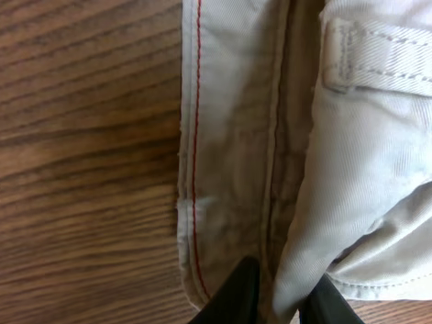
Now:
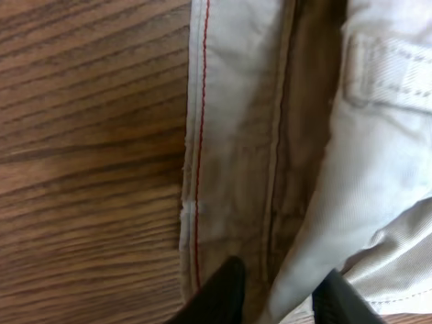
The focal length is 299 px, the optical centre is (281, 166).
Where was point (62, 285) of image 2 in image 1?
[58, 273]
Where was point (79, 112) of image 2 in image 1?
[70, 95]
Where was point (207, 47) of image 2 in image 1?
[201, 26]
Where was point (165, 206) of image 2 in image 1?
[161, 193]
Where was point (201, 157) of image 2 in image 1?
[197, 141]
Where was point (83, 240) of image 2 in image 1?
[78, 228]
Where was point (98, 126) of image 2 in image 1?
[90, 109]
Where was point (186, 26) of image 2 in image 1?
[179, 3]
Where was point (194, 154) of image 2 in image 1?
[190, 138]
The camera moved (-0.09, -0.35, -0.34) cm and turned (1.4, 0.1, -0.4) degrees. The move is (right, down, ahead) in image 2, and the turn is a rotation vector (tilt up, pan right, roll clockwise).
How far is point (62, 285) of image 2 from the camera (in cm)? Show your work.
Match in image 1: (58, 273)
Lens distortion: small
With the camera's turn undone = (58, 273) rotated by (-1.4, -0.1, 0.4) degrees = (54, 280)
Disparity in x = 54 - 62 = -8 px, too small to triangulate
Depth: about 12.9 cm
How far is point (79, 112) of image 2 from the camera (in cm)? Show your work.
Match in image 1: (70, 95)
Lens distortion: small
With the camera's turn undone = (70, 95) rotated by (-1.4, -0.1, 0.4) degrees = (71, 101)
Disparity in y = 101 - 112 = -11 px
Pixels from centre = 101 - 166 = -65 px
Depth = (focal length * move down - pixels from centre * move ahead) / disparity = (299 * (-0.35) - (-65) * (-0.34)) / (-11) = (-104.65 - 22.1) / (-11) = -126.75 / (-11) = 11.5 cm
